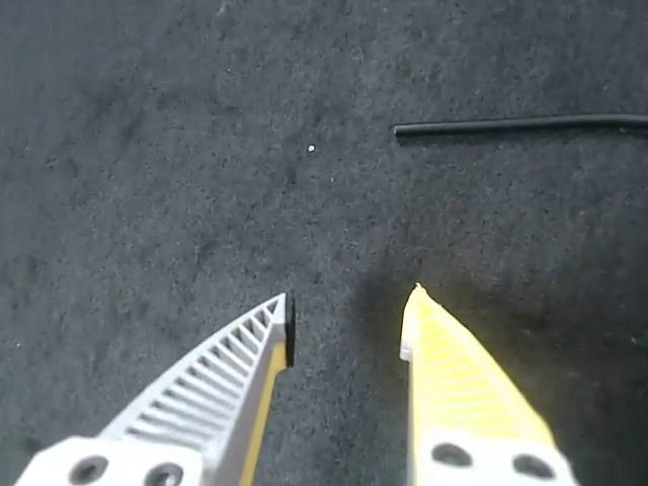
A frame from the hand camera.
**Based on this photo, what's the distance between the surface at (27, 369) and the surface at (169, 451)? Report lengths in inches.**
5.2 inches

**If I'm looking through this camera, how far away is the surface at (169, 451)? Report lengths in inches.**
2.9 inches

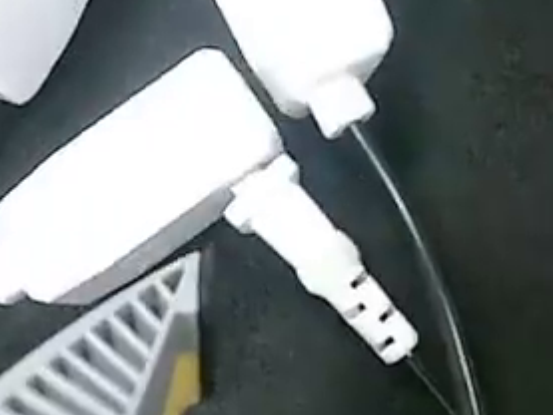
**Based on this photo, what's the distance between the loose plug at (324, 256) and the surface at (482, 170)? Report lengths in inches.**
1.5 inches

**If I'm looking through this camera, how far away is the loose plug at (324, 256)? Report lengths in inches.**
6.0 inches

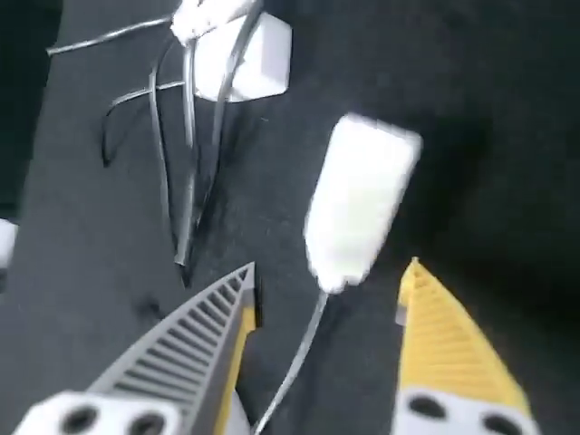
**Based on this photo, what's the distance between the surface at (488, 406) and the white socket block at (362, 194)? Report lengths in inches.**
2.4 inches

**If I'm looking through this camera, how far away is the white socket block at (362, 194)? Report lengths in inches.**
4.7 inches

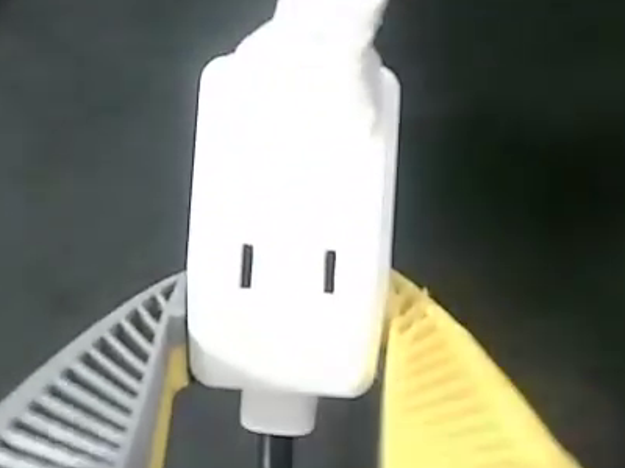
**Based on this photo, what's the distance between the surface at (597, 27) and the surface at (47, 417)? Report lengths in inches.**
5.1 inches

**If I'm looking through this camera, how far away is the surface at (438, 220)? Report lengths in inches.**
6.4 inches

